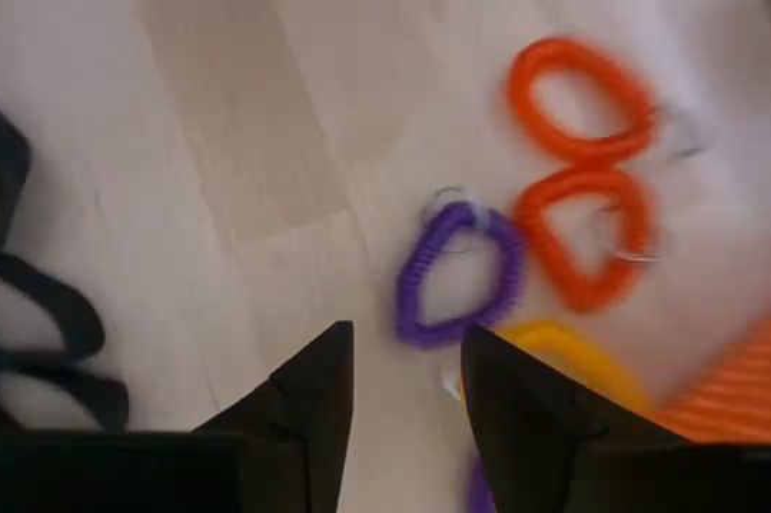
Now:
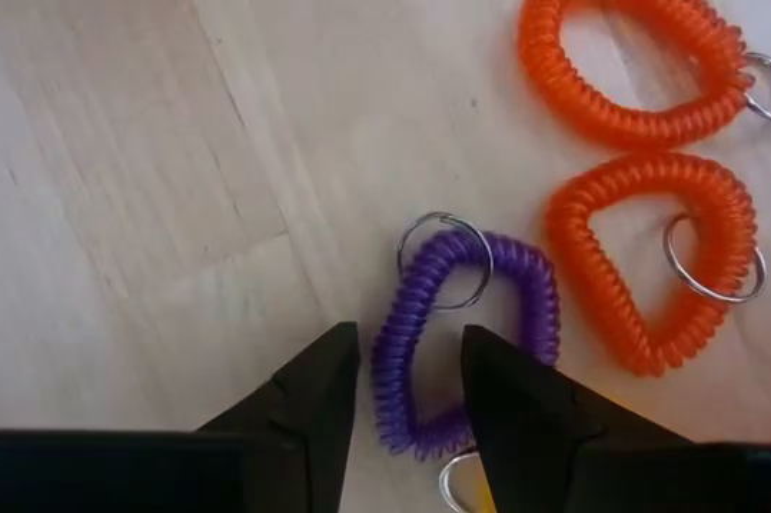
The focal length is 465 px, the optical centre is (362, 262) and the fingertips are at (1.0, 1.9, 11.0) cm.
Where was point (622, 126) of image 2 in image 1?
[573, 147]
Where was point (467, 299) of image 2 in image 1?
[466, 248]
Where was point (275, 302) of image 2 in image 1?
[338, 253]
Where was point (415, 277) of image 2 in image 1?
[430, 235]
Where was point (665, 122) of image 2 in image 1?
[600, 146]
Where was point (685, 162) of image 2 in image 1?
[614, 173]
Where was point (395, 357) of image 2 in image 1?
[412, 284]
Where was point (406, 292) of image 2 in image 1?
[423, 244]
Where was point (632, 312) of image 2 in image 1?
[578, 272]
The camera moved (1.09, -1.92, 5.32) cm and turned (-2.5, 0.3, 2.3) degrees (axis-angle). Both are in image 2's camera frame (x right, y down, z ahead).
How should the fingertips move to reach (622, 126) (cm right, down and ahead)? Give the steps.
Match in image 1: (573, 147)
Lens distortion: small
Without the rotation = (573, 147) rotated by (2.5, -0.3, -2.3) degrees = (567, 117)
Parallax in x = 567 − 622 = -55 px
Pixels from centre = 567 − 362 = 205 px
Depth = (focal length × move right − pixels from centre × move ahead) ÷ parallax = (465 × 1.09 − 205 × 5.32) ÷ (-55) = (506.85 − 1090.6) ÷ (-55) = -583.75 ÷ (-55) = 10.6 cm
Right of the camera = (x − centre x) × depth ÷ focal length = (622 − 362) × 10.6 ÷ 465 = 5.9 cm
Down from the camera = (y − centre y) × depth ÷ focal length = (126 − 262) × 10.6 ÷ 465 = -3.1 cm
Offset = (right, down, depth) − fingertips = (5.9, -3.1, 10.6) − (1.0, 1.9, 11.0) = (4.9, -5.0, -0.4) cm
Between the fingers? no
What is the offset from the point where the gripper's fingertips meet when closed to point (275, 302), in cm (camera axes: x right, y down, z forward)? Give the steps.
Match in image 1: (338, 253)
Lens distortion: small
Without the rotation = (338, 253) rotated by (2.5, -0.3, -2.3) degrees = (335, 234)
Parallax in y = 234 − 302 = -68 px
Pixels from centre = 234 − 262 = -28 px
Depth = (focal length × move down − pixels from centre × move ahead) ÷ parallax = (465 × (-1.92) − (-28) × 5.32) ÷ (-68) = (-892.8 − (-148.96)) ÷ (-68) = -743.84 ÷ (-68) = 10.9 cm
Right of the camera = (x − centre x) × depth ÷ focal length = (275 − 362) × 10.9 ÷ 465 = -2.0 cm
Down from the camera = (y − centre y) × depth ÷ focal length = (302 − 262) × 10.9 ÷ 465 = 0.9 cm
Offset = (right, down, depth) − fingertips = (-2.0, 0.9, 10.9) − (1.0, 1.9, 11.0) = (-3.0, -1.0, -0.1) cm
Between the fingers? maybe
